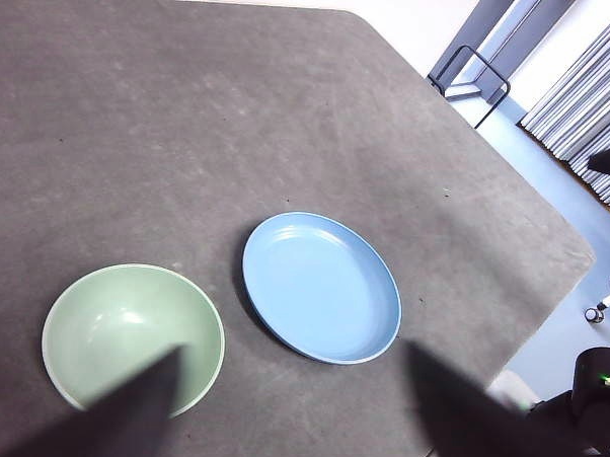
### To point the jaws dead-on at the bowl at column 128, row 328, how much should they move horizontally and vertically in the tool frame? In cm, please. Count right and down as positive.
-15.2, 14.5

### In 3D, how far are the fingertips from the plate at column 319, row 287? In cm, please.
41.5

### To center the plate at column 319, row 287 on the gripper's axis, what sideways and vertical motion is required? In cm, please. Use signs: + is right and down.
2.6, 16.5

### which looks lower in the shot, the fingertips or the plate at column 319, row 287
The fingertips

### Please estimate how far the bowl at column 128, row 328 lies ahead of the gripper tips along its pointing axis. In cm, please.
25.6

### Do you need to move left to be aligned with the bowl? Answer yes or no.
Yes

